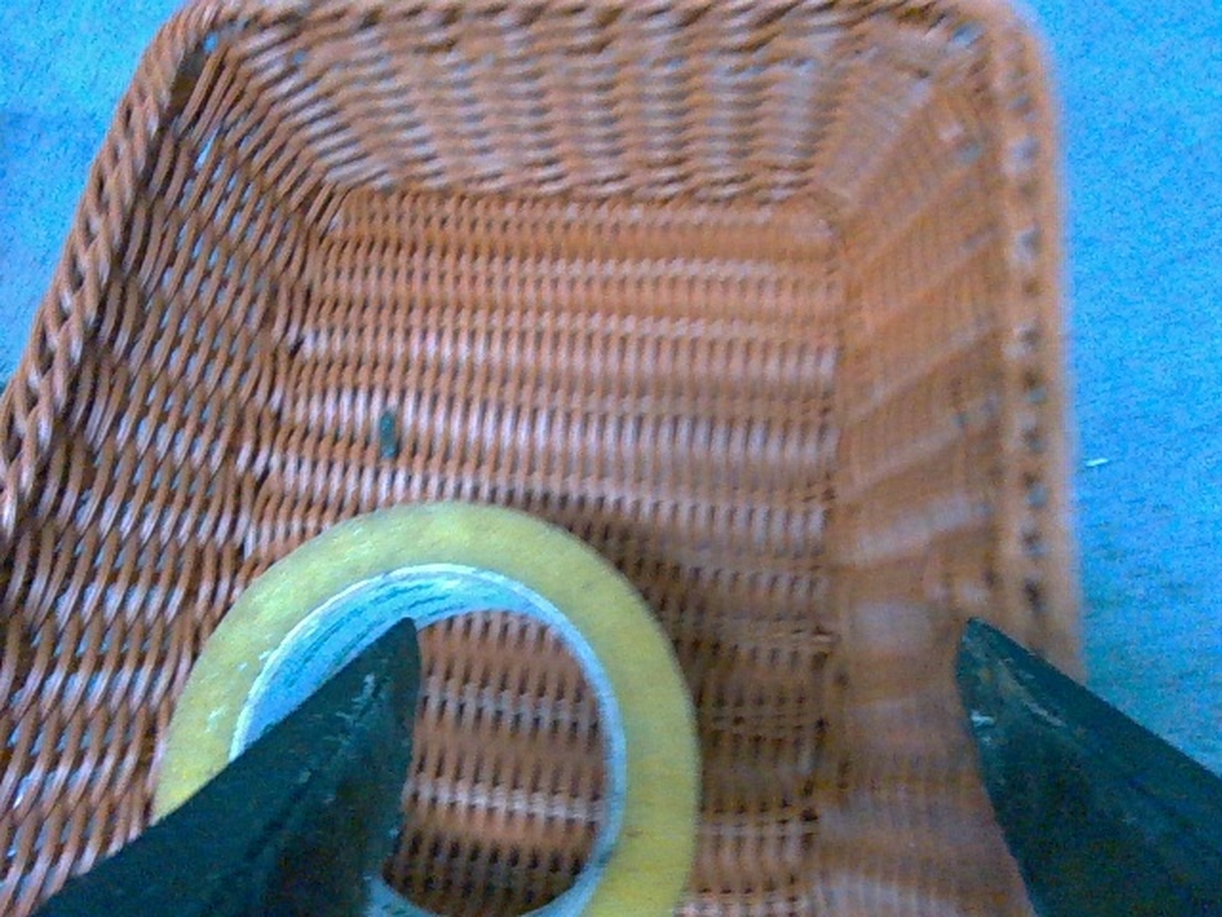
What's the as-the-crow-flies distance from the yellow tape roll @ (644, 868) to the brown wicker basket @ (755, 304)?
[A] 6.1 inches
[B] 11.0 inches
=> [A] 6.1 inches
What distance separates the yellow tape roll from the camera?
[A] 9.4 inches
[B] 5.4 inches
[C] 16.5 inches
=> [B] 5.4 inches
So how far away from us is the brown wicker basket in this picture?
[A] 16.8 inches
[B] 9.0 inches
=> [B] 9.0 inches
